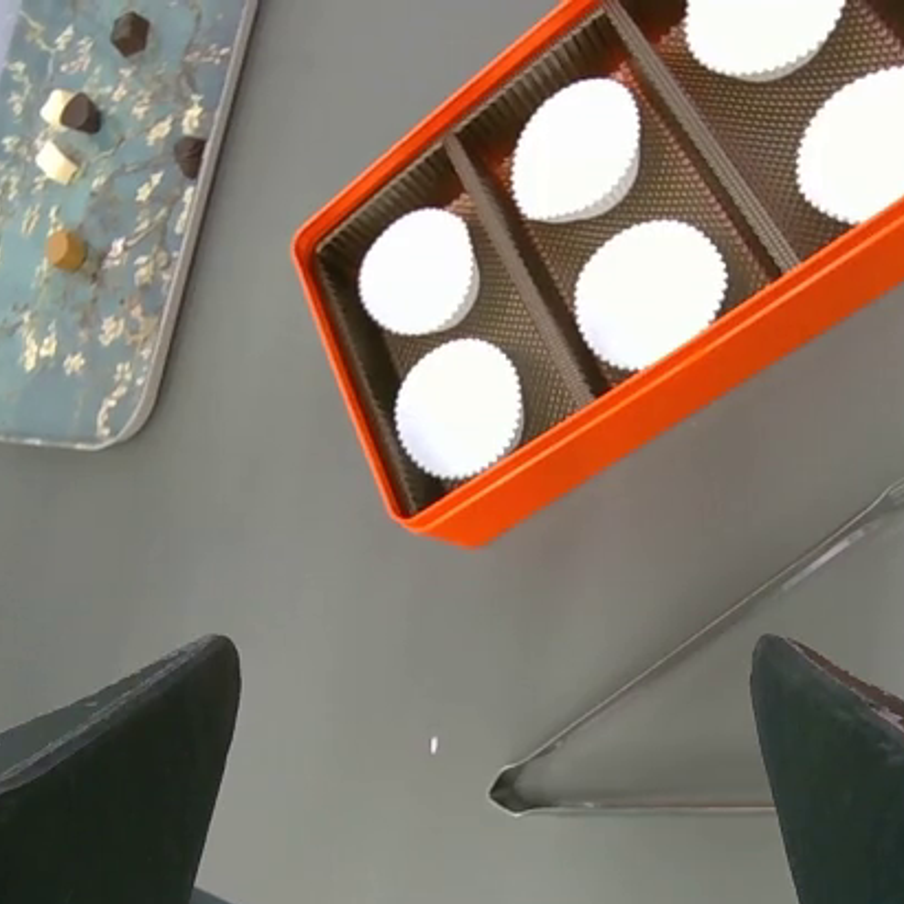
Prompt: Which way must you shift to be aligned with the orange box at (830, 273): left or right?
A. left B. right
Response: B

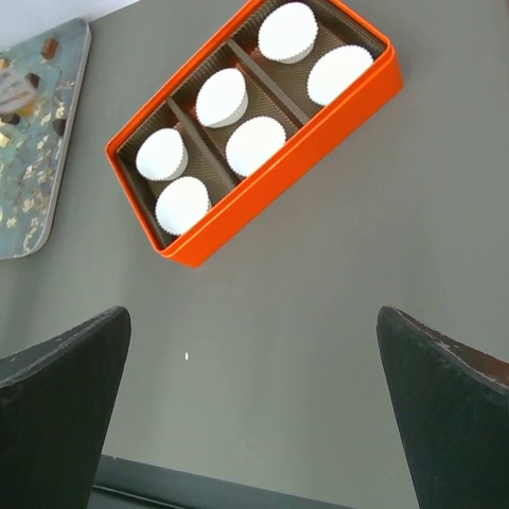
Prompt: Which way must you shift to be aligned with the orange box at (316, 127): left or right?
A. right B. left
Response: A

